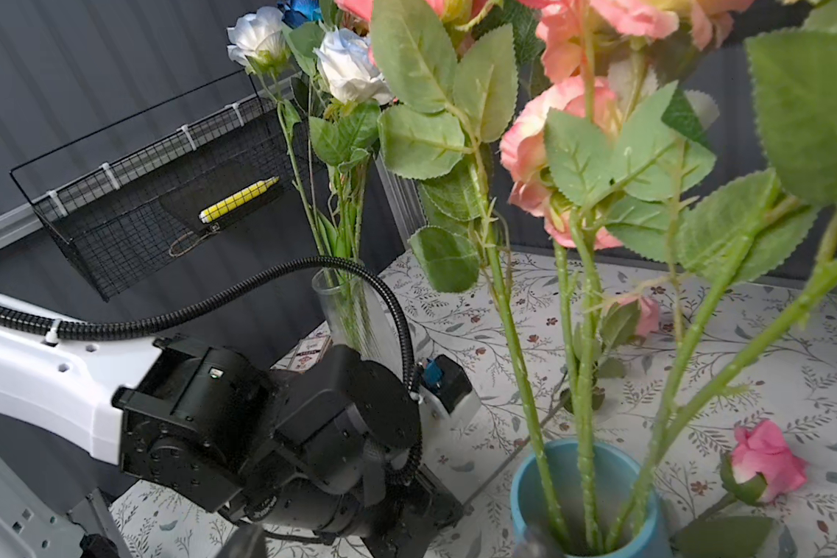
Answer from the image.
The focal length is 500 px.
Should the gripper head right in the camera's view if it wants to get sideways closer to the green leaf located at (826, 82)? Yes
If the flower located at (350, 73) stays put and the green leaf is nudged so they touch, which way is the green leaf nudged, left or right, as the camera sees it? Left
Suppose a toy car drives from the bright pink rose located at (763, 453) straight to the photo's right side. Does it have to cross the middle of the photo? No
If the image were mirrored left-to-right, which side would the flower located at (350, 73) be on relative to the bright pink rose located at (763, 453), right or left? Right
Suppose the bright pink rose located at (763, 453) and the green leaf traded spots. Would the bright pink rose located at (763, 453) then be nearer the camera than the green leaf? Yes
